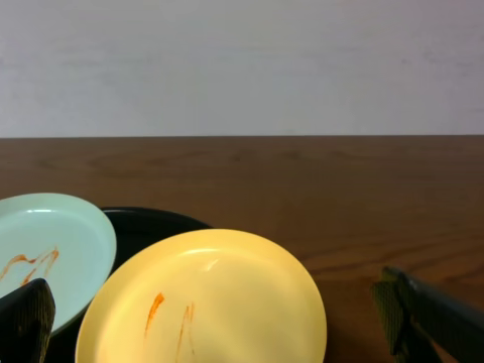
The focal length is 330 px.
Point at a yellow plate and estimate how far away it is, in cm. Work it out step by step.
Location: (211, 300)
Opposite edges: (95, 296), (320, 296)
Apparent size = 320 - 95 = 225 px
Actual size ~ 17.5 cm
Depth = focal length * actual size / apparent size = 330 * 17.5 / 225 = 25.7 cm
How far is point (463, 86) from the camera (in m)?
0.549
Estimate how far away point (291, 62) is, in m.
0.544
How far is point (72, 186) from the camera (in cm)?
47.5
